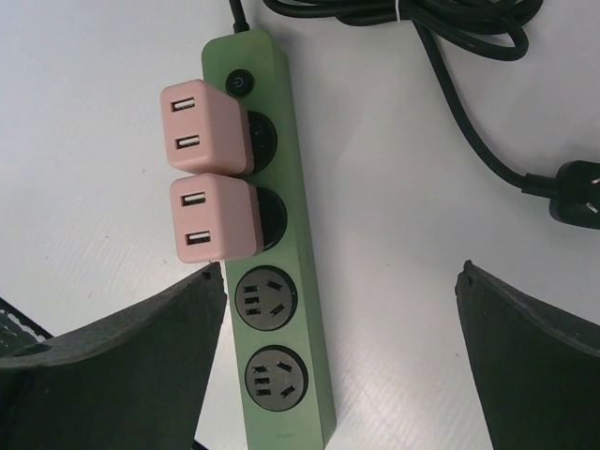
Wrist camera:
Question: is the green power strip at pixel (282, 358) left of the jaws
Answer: yep

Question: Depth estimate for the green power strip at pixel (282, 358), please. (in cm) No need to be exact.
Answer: 22 cm

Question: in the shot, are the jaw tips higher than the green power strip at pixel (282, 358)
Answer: yep

